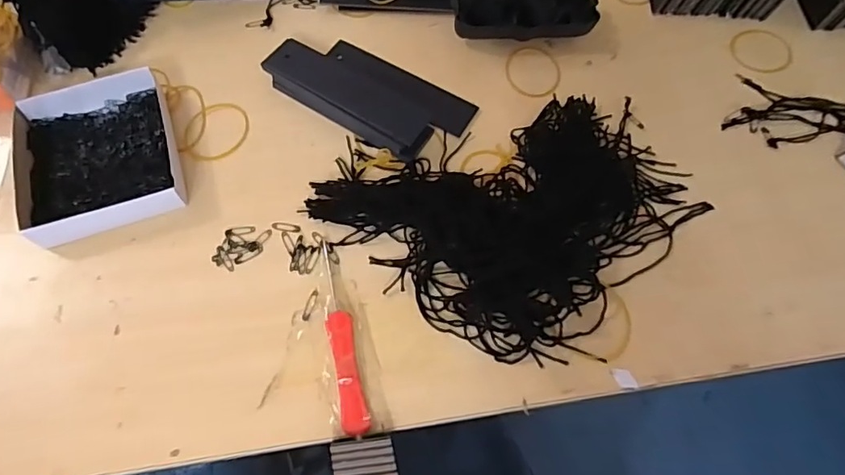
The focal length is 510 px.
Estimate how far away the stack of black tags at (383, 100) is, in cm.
38.2
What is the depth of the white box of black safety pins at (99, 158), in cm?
35.4
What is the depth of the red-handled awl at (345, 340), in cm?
30.5
